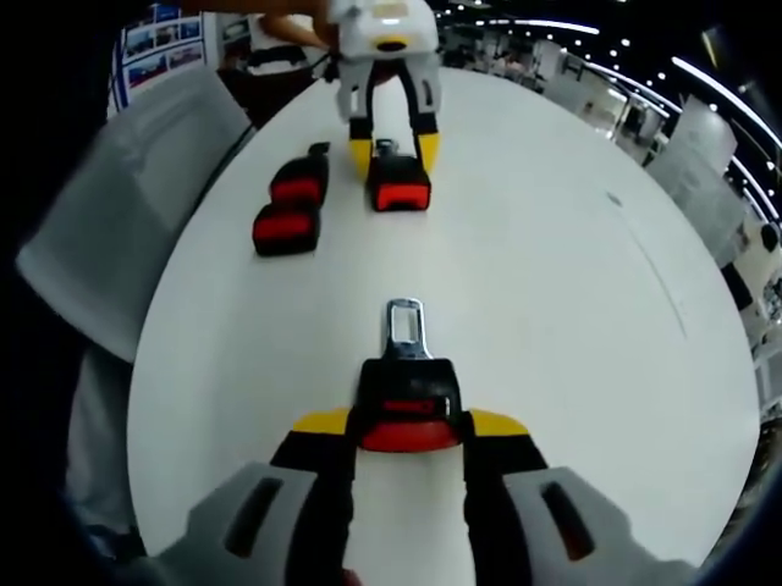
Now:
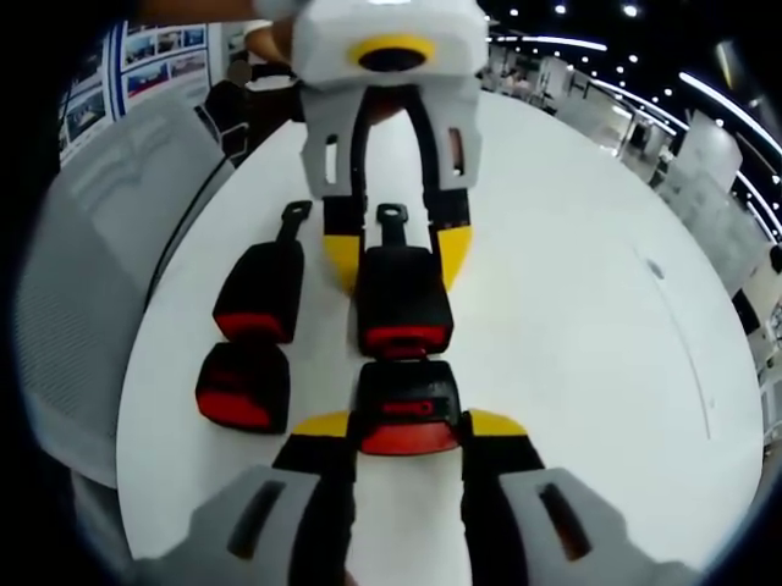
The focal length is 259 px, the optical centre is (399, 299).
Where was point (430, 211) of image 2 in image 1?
[414, 128]
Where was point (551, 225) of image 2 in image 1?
[516, 160]
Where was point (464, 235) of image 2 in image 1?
[435, 139]
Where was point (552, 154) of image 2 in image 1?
[529, 121]
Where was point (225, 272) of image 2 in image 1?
[266, 184]
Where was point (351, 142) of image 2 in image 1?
[366, 89]
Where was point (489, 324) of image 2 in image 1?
[460, 203]
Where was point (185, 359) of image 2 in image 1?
[232, 234]
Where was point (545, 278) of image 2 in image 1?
[506, 186]
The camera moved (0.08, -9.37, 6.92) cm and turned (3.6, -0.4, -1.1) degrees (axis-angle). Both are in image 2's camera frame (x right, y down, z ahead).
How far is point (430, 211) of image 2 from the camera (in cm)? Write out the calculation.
Same point in image 1: (414, 128)
Lens distortion: too large to triangulate
Depth by eye: about 13.3 cm
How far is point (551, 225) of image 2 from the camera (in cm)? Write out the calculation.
Same point in image 1: (516, 160)
Lens distortion: too large to triangulate
Depth by eye: about 25.1 cm
